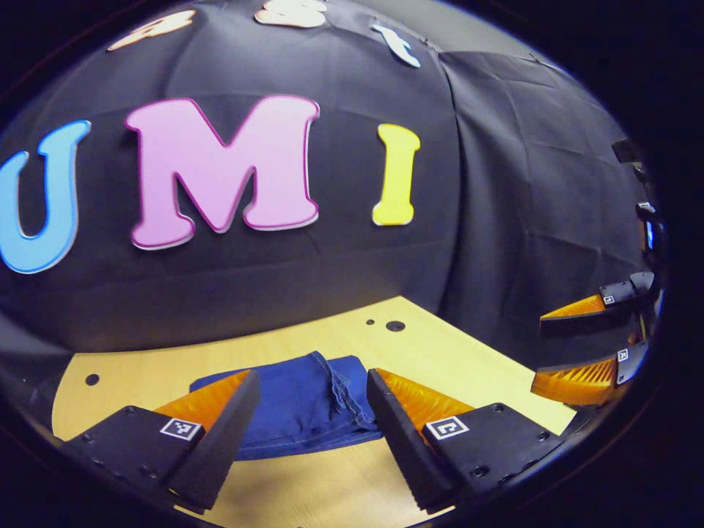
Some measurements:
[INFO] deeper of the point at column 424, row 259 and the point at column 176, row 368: the point at column 424, row 259
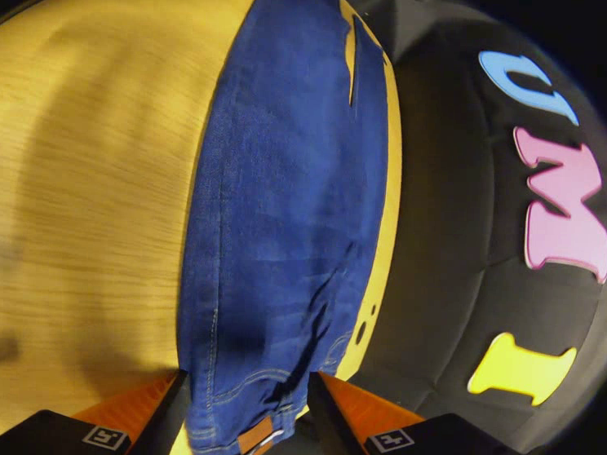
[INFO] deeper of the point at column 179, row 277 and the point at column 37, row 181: the point at column 179, row 277
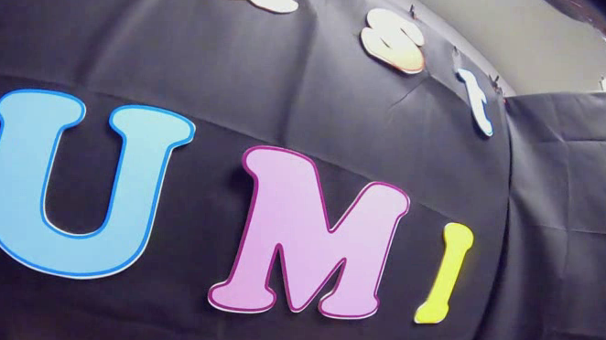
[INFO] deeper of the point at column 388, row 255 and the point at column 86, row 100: the point at column 388, row 255
